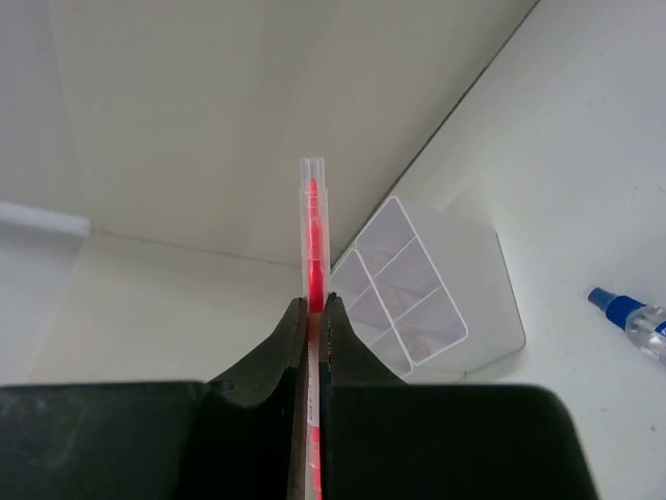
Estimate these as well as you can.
The spot at column 585, row 394 to the spot at column 595, row 129, how far? Answer in cm. -> Approx. 23.0 cm.
Camera distance of the spot at column 2, row 233? Answer in cm. -> Approx. 84.5 cm.
140 cm — is the spot at column 142, row 316 closer than that to the camera? -> Yes.
100 cm — is the spot at column 20, row 144 closer than that to the camera? -> Yes.
So how far away from us is the spot at column 585, row 394 in this picture? Answer in cm. -> Approx. 32.2 cm.
